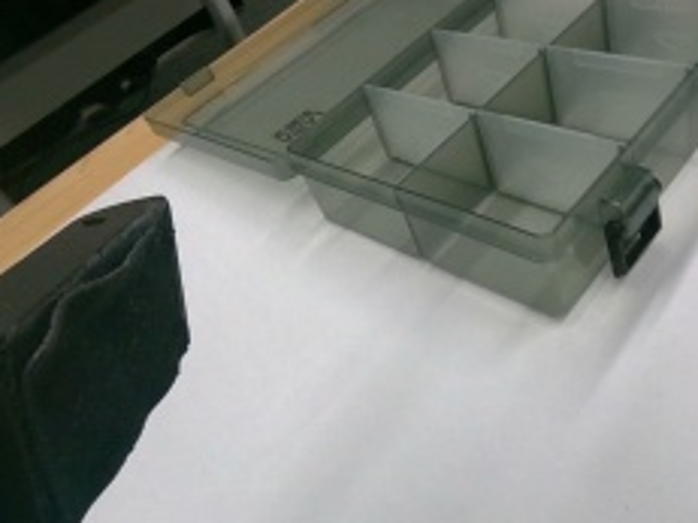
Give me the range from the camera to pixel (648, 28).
Roughly 27.6 cm.
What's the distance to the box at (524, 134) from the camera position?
23.6 cm from the camera.
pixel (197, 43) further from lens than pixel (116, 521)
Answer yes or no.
yes
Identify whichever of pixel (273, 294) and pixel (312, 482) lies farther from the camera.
It's pixel (273, 294).
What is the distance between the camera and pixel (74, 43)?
I'd estimate 168.0 cm.
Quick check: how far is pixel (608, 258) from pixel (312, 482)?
Estimated: 12.4 cm.
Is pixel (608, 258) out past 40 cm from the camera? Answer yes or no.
no
